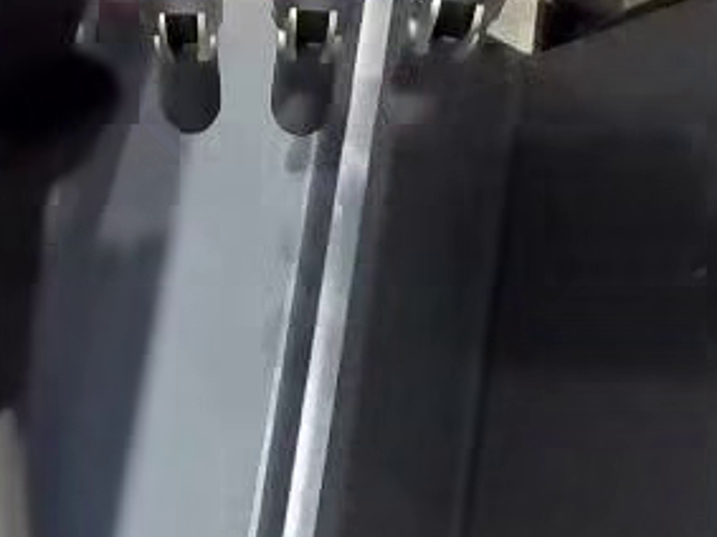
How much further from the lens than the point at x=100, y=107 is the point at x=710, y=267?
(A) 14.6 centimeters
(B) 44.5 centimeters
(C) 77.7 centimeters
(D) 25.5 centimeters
B
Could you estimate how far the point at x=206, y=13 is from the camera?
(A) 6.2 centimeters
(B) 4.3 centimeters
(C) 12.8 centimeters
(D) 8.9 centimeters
C
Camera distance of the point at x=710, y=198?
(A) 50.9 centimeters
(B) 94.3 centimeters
A
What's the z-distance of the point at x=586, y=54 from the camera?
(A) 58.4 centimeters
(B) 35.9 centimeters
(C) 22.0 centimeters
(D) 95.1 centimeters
A
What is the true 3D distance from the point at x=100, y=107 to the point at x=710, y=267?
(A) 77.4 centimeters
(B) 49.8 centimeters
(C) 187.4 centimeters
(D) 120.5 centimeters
B
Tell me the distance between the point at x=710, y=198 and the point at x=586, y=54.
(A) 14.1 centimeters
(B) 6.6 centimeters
A
